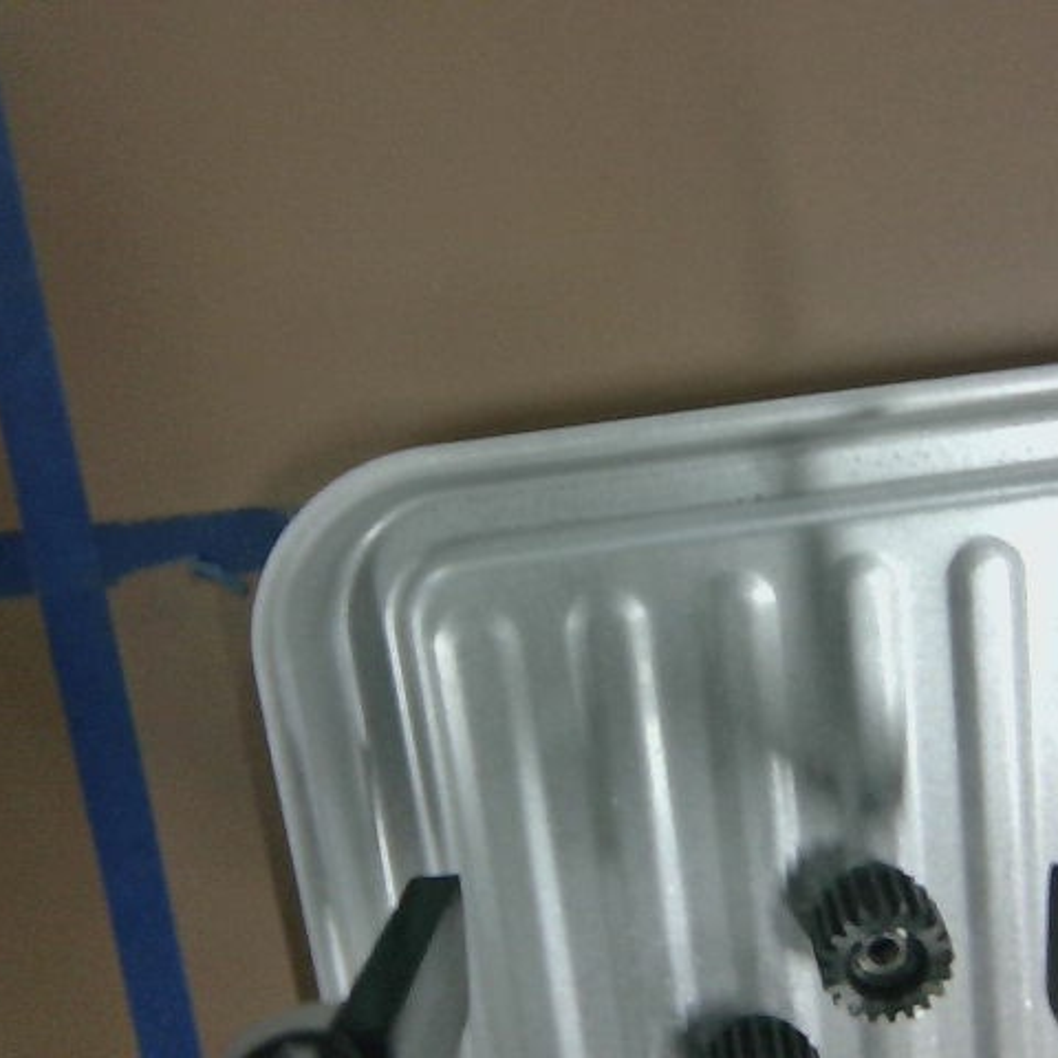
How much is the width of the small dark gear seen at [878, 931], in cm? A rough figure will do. 2
